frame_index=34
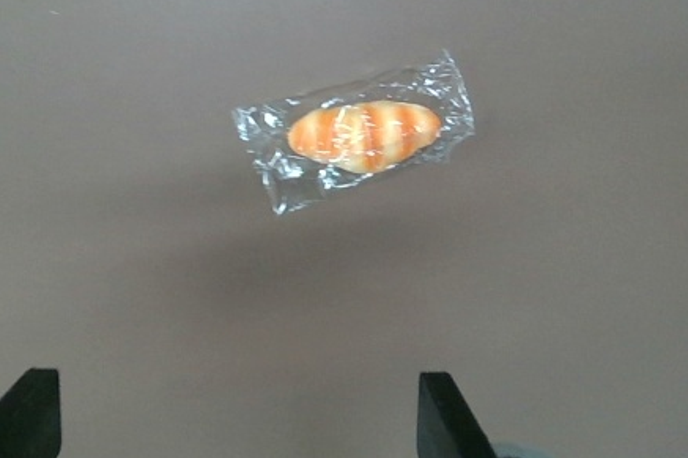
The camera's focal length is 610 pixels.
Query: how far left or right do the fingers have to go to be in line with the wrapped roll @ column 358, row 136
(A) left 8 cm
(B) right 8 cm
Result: B
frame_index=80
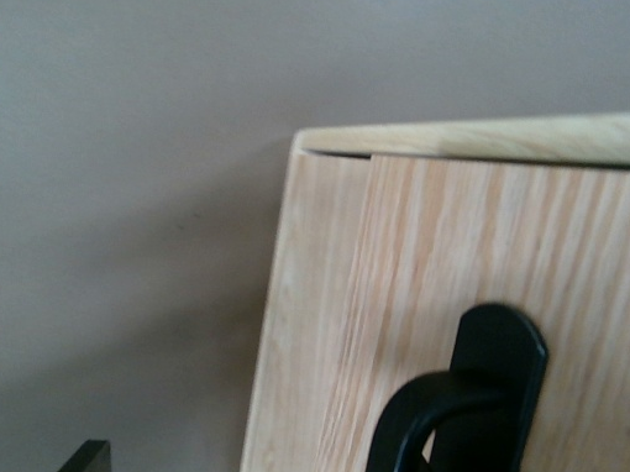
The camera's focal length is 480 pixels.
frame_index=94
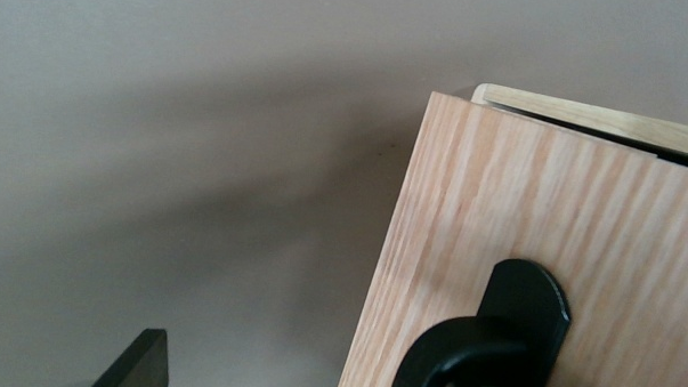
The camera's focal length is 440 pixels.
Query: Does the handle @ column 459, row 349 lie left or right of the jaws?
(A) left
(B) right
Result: B
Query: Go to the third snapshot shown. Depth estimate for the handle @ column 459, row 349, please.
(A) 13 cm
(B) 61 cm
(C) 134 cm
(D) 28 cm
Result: A
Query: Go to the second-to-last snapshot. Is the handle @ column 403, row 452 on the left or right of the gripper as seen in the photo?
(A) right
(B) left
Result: A
